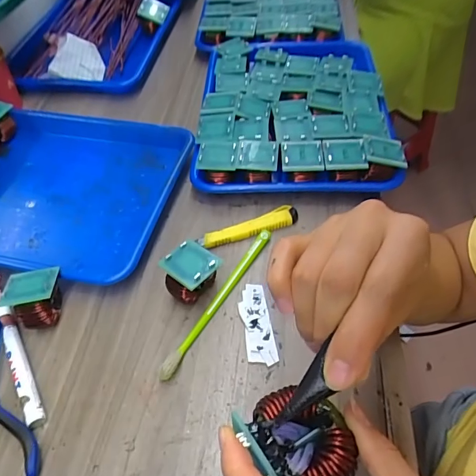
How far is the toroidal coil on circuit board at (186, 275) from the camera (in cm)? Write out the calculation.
Opposite edges: (170, 293), (212, 253)
Physical size parallel to the image plane ≈ 5.7 cm
Size in pixels = sqrt((212 - 170)^2 + (293 - 253)^2) = 58 px
Focal length ≈ 410 px
Depth = focal length * physical size / size in pixels = 410 * 5.7 / 58 = 40.3 cm
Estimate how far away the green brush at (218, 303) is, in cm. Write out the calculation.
Opposite edges: (267, 230), (160, 380)
Physical size parallel to the image plane ≈ 18.0 cm
Size in pixels = sqrt((267 - 160)^2 + (380 - 230)^2) = 184 px
Depth = focal length * physical size / size in pixels = 410 * 18.0 / 184 = 40.1 cm
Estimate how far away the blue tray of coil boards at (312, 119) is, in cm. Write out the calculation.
Opposite edges: (196, 141), (400, 142)
Physical size parallel to the image plane ≈ 28.0 cm
Size in pixels = sqrt((400 - 196)^2 + (142 - 141)^2) = 204 px
Depth = focal length * physical size / size in pixels = 410 * 28.0 / 204 = 56.3 cm
